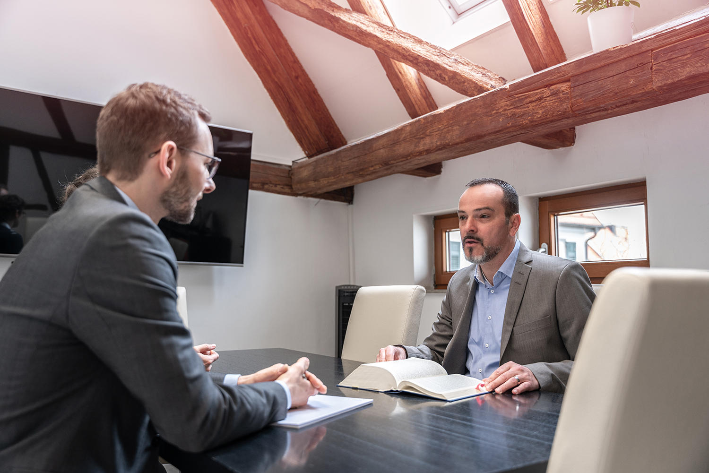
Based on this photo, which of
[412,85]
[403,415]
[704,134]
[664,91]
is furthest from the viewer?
[412,85]

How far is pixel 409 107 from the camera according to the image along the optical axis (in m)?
4.16

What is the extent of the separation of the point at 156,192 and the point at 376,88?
3.61 m

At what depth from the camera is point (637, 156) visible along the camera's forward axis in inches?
126

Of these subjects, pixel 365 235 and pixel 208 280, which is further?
pixel 365 235

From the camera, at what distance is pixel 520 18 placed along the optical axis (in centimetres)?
320

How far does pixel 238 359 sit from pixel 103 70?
276cm

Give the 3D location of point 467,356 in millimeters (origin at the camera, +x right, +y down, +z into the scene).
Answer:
(414, 441, 2037)

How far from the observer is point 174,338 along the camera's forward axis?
2.78ft

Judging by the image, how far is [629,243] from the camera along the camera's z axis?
3.40 meters

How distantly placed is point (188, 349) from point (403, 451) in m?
0.39

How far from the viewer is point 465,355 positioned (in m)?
2.03

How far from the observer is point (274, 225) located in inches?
190

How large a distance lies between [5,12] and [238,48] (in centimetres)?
165

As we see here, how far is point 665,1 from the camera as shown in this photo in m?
2.88

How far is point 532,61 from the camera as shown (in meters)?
3.33

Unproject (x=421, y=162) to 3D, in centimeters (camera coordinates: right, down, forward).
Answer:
(45, -49, 367)

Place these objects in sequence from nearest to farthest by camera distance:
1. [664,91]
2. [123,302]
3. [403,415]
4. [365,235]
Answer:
[123,302], [403,415], [664,91], [365,235]

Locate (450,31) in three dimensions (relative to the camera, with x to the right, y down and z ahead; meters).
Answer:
(0.68, -1.45, 3.92)

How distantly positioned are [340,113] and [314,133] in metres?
0.29

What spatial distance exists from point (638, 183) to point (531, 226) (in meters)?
0.75

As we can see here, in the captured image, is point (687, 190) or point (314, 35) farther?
point (314, 35)

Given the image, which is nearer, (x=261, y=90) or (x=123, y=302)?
(x=123, y=302)
